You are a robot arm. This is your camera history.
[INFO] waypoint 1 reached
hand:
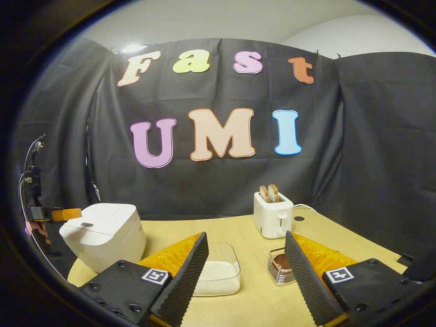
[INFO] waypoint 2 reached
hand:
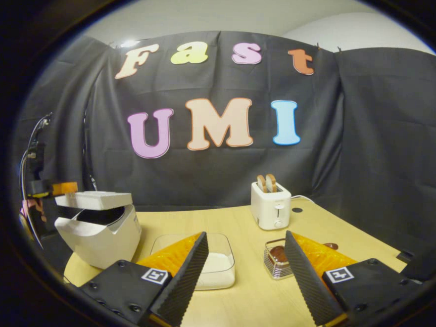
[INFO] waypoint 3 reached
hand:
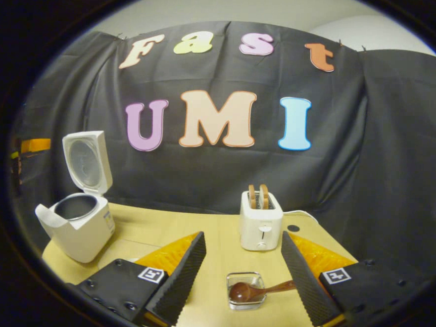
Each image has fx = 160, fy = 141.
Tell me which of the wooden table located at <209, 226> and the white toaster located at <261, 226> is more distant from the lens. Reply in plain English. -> Comparing the white toaster located at <261, 226> and the wooden table located at <209, 226>, the more distant object is the wooden table.
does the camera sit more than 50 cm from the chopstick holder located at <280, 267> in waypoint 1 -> Nope
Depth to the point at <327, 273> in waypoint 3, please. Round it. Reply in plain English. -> The z-distance from the camera to the point at <327, 273> in waypoint 3 is 5 cm.
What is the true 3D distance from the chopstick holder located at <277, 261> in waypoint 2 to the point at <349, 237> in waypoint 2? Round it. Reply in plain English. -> Going straight from the chopstick holder located at <277, 261> in waypoint 2 to the point at <349, 237> in waypoint 2 covers 37 cm.
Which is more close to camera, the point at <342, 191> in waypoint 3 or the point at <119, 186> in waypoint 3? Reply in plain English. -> Weighing the point at <342, 191> in waypoint 3 against the point at <119, 186> in waypoint 3 for camera distance, the nearer is the point at <342, 191> in waypoint 3.
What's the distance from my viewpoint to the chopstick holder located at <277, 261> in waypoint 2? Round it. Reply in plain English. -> From the lens, the chopstick holder located at <277, 261> in waypoint 2 is about 27 cm away.
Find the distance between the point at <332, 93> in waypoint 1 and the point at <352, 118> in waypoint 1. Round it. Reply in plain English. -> The distance of the point at <332, 93> in waypoint 1 from the point at <352, 118> in waypoint 1 is about 27 cm.
